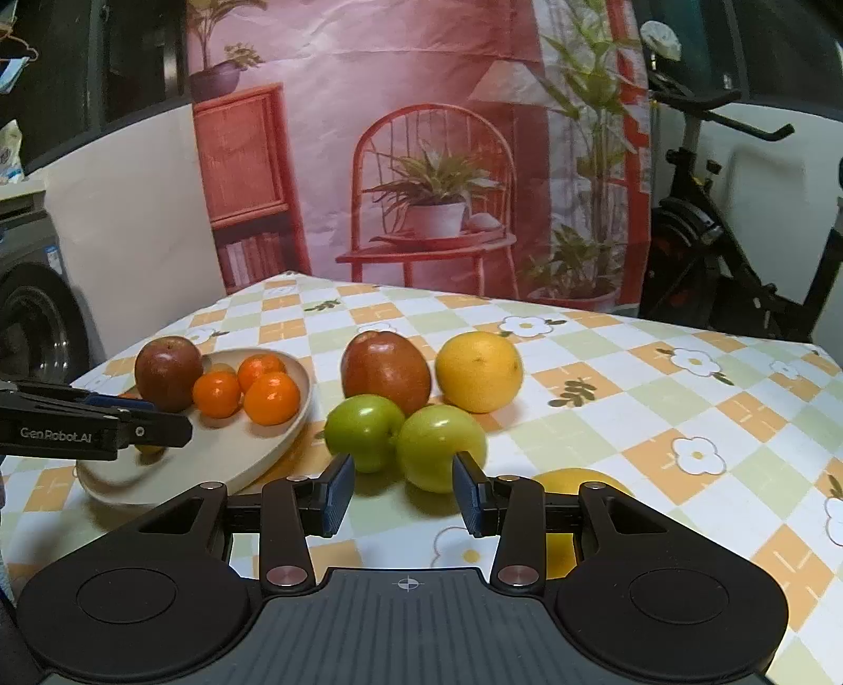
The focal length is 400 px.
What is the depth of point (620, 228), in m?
1.000
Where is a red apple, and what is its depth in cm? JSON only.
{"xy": [168, 364], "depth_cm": 27.1}
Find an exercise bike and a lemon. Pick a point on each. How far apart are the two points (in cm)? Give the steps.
Exercise bike: at (701, 281), depth ≈ 93.8 cm
Lemon: at (478, 364), depth ≈ 23.9 cm
Difference across the image ≈ 91.2 cm
Depth difference = 93.8 - 23.9 = 69.9 cm
Total distance = √(difference across the image² + depth difference²) = √(91.2² + 69.9²) = 114.9 cm
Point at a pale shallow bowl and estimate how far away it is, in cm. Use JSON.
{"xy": [232, 450], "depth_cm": 24.7}
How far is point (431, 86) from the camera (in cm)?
73.2
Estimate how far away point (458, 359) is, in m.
0.249
